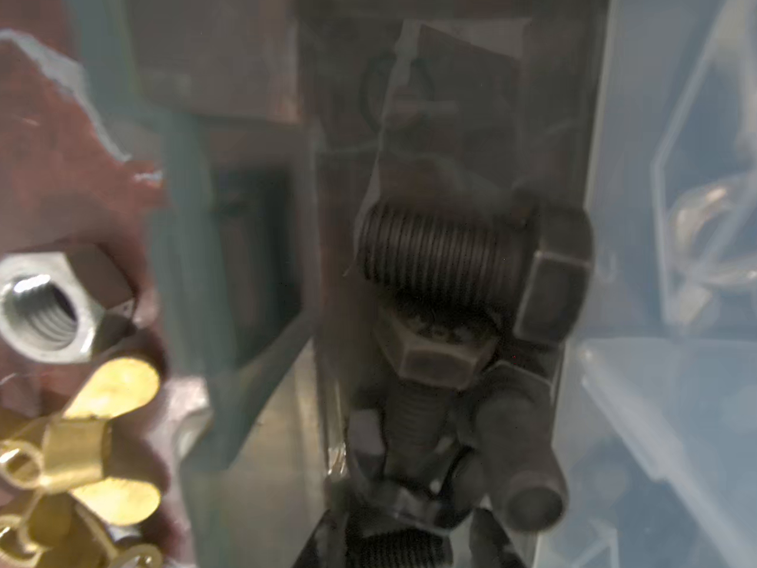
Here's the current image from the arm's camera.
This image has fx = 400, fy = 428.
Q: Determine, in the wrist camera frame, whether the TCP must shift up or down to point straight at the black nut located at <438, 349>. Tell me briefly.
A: Up in the wrist-cam view.
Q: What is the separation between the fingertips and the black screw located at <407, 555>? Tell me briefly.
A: Distance is 1.0 centimeters.
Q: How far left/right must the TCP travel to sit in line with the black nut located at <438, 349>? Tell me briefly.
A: That's 0.7 centimeters right.
